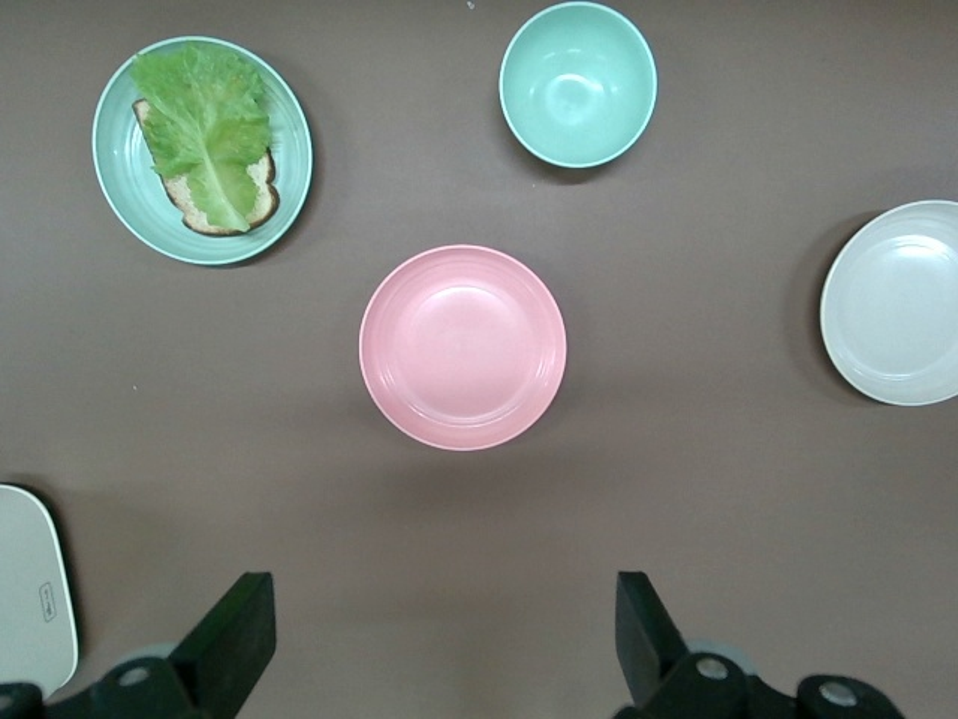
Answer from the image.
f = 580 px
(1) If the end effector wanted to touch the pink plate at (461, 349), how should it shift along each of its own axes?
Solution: 0.012 m to the left, 0.042 m up, 0.417 m forward
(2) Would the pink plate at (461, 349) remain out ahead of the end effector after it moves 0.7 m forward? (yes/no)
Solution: no
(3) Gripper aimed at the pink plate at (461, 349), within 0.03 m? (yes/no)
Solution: no
